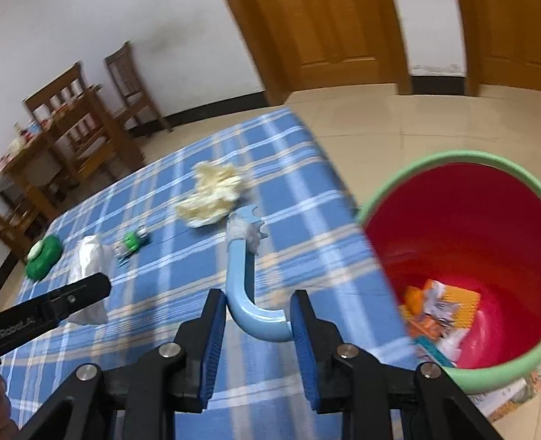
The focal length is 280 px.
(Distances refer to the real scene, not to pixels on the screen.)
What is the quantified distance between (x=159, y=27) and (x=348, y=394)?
2.312m

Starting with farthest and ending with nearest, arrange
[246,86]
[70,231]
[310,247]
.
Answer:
[246,86], [70,231], [310,247]

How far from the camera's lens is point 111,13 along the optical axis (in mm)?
1563

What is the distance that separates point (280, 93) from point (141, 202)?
68.27 inches

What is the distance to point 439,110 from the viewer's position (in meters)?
1.261

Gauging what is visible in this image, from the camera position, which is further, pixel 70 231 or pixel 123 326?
pixel 70 231

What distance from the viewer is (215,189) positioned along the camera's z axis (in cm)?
27.8

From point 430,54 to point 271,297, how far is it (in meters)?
1.703

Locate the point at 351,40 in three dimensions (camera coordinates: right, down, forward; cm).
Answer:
(54.5, -117.4, 152.1)

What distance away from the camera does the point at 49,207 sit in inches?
48.63

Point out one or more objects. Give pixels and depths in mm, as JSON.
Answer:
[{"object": "curved light-blue tube", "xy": [242, 275], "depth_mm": 129}]

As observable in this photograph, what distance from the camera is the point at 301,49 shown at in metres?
1.703

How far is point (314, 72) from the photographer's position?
5.917 feet

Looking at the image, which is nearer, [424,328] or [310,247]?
[310,247]

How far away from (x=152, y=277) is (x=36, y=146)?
148.8cm

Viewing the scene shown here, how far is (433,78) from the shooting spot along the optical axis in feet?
4.315

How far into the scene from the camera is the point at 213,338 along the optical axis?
88 millimetres

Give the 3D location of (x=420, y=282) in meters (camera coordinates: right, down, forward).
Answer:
(0.246, 0.099, 0.408)
